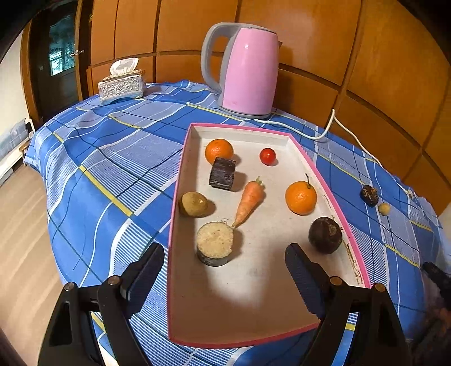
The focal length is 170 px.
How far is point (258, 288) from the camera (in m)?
0.14
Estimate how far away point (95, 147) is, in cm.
24.6
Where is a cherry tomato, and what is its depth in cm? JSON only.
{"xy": [267, 154], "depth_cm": 24.8}
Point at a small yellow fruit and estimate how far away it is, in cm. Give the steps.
Location: (193, 202)
Endpoints: (193, 191), (193, 216)
Size in pixels = 216 - 191 = 25 px
Actual size: about 2.5 cm
Distance = focal length * actual size / size in pixels = 170 * 2.5 / 25 = 17.0 cm
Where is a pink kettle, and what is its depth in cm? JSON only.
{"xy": [248, 78], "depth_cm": 31.6}
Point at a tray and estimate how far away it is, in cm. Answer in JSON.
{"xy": [248, 301], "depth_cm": 12.6}
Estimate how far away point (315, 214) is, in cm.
20.3
